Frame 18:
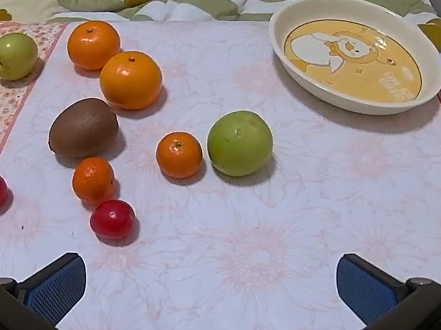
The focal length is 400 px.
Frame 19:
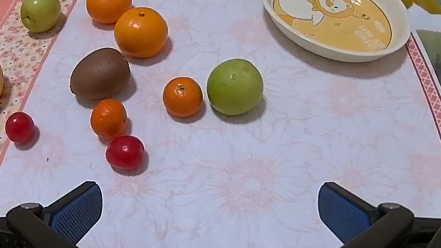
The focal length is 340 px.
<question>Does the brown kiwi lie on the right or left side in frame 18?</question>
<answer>Left</answer>
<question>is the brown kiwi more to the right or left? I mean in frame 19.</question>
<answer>Left</answer>
